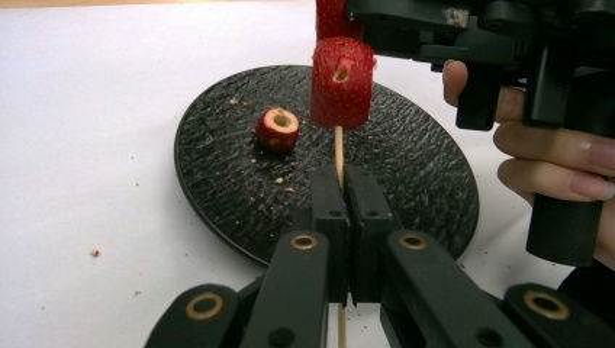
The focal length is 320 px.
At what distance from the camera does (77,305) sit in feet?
0.469

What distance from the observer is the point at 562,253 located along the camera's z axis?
13.2 cm

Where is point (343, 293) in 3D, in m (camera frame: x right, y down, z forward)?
(0.009, 0.030, 0.080)

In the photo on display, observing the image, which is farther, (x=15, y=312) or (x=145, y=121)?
(x=145, y=121)

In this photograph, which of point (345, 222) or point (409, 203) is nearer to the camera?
point (345, 222)

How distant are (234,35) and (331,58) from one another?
0.294m

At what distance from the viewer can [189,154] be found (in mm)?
190

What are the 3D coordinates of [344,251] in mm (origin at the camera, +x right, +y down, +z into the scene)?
(9, 20, 80)

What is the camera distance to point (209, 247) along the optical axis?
0.573ft

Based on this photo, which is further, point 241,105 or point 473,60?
point 241,105

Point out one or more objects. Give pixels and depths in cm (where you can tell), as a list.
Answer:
- thin wooden skewer (337,148)
- plate (405,167): 23.7 cm

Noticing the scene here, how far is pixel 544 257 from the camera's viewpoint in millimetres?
136

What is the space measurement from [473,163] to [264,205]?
19.6cm

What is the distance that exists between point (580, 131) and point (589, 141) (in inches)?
0.48

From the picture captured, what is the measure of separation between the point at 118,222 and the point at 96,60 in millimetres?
176

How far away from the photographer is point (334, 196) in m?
0.088

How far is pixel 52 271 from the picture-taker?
0.150 metres

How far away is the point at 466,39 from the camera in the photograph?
145 millimetres
